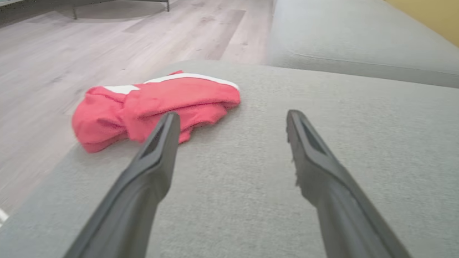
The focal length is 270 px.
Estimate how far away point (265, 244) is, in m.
0.225
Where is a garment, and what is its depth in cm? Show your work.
Location: (153, 106)
Edges: (72, 127), (240, 95)
Apparent size = √((240 - 72)² + (127 - 95)²) = 171 px
Real size ≈ 21.2 cm
Distance from the camera = focal length × real size / apparent size = 270 × 21.2 / 171 = 33.5 cm
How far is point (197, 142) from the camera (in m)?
0.325
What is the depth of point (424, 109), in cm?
39.8
